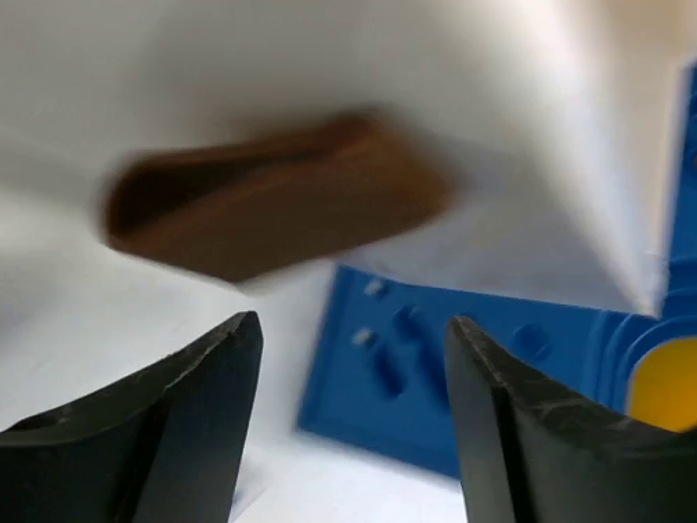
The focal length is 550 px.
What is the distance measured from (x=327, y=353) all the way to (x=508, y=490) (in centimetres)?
19.1

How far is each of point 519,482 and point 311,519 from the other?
24.2 cm

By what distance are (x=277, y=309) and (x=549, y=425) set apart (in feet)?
0.628

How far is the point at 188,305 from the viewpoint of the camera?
8.29 inches

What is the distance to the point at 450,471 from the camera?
8.51 inches

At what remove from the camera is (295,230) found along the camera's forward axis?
11.1cm

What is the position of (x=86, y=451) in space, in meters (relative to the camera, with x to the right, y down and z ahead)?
(-0.030, 0.022, 0.063)

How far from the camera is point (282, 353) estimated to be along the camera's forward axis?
25.8 centimetres

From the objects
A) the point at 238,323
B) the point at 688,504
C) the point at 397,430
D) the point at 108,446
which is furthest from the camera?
the point at 397,430

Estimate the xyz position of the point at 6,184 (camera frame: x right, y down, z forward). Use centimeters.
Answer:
(-9.6, -2.1, 15.4)

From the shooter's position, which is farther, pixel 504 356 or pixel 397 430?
pixel 397 430

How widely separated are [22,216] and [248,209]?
3.69 inches

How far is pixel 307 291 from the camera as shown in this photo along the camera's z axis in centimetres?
27.1

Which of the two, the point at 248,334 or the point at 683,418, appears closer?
the point at 248,334

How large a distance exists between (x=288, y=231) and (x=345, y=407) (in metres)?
0.157

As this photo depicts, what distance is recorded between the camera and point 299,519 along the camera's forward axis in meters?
0.276

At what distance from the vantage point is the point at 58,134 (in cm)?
16.5

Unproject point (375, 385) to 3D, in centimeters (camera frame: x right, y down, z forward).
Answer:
(1.2, 5.6, 24.6)

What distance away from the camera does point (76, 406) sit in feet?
0.283

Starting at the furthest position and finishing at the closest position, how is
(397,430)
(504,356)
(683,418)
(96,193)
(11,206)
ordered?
1. (683,418)
2. (397,430)
3. (96,193)
4. (11,206)
5. (504,356)

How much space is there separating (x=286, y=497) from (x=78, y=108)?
0.198m

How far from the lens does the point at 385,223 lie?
113mm
